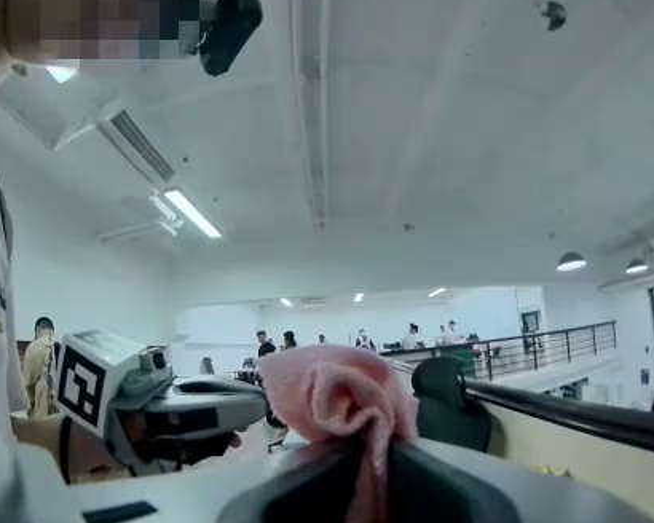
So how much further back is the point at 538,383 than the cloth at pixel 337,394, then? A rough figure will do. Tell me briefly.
Roughly 3.1 m.
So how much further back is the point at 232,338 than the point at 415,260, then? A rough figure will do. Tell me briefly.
Roughly 0.8 m.
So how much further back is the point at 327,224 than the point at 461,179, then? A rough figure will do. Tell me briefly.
Roughly 1.1 m.
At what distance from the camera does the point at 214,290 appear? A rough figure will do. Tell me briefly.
4.5 m.
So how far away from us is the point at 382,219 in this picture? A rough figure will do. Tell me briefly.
4.3 m or so.
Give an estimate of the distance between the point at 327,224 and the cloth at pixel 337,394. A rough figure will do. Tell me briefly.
roughly 4.4 m
